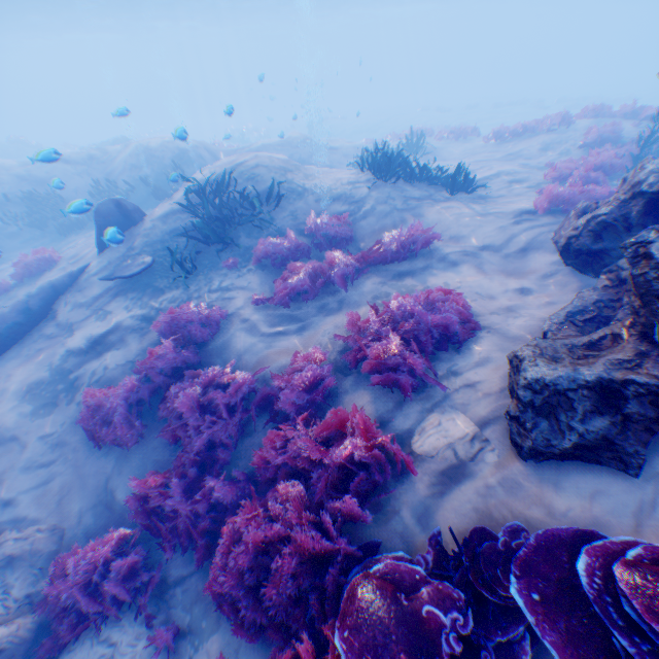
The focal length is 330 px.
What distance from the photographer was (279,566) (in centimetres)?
340

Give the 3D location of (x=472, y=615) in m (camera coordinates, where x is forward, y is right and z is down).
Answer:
(2.68, 1.16, 2.33)

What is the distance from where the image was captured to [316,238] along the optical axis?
8.51 meters

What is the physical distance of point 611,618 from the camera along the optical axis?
2.03 meters

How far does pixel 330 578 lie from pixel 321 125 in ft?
141

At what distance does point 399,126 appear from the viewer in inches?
1492

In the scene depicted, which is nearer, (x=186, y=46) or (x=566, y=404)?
(x=566, y=404)

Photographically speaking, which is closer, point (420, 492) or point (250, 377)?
point (420, 492)

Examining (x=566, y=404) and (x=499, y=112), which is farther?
(x=499, y=112)

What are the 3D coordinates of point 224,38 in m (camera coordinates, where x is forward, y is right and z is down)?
(71.00, -22.52, -62.68)

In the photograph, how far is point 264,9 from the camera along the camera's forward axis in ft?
150

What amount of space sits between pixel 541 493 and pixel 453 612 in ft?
4.56

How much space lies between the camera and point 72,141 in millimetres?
52531

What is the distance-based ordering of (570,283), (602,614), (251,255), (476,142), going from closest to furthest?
(602,614), (570,283), (251,255), (476,142)

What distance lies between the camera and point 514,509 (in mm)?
3211

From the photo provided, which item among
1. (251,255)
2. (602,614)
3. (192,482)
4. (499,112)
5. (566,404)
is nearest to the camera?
(602,614)

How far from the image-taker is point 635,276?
118 inches

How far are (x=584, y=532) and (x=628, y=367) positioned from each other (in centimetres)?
162

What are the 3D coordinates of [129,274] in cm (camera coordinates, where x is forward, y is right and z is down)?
(812, -493, -136)

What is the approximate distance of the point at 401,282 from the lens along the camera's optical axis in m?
7.03

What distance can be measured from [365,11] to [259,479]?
77.2 meters

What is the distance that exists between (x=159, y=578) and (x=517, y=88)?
261 ft

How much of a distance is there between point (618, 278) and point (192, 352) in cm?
692
